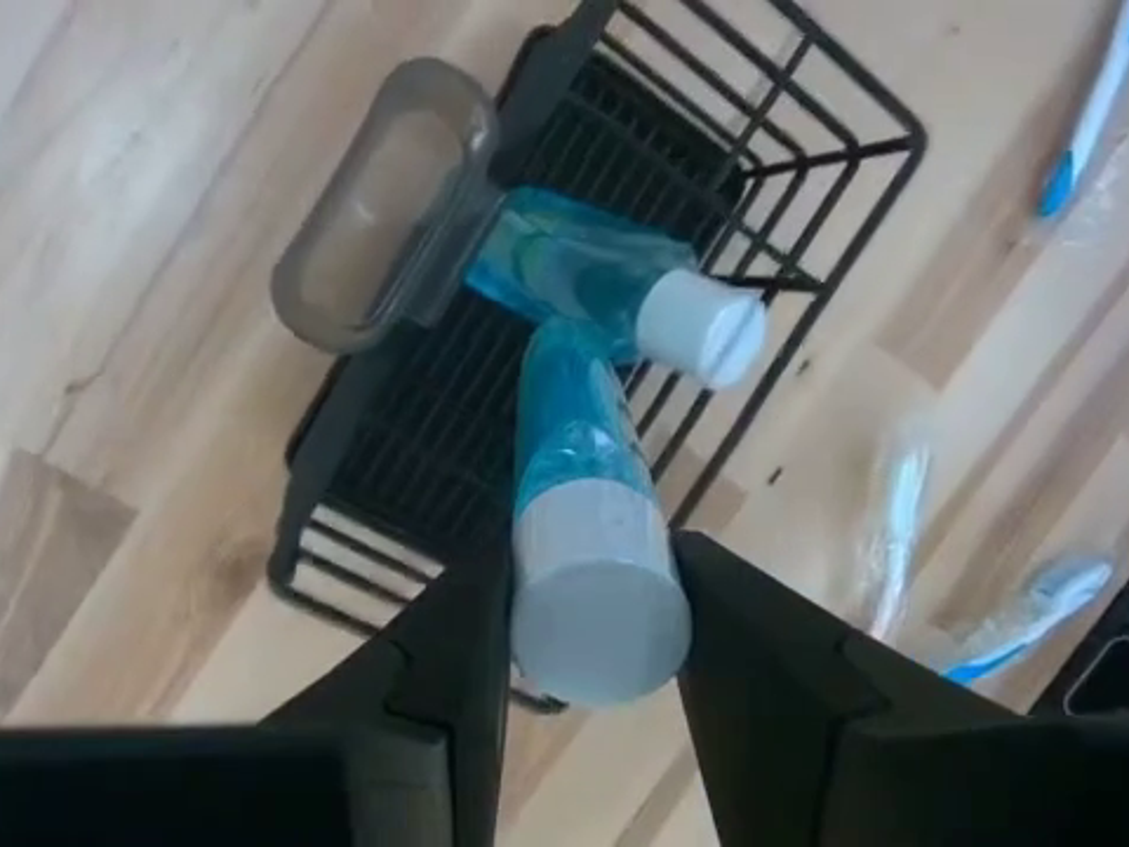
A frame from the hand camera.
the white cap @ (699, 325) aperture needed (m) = 0.028
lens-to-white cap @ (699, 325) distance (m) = 0.166
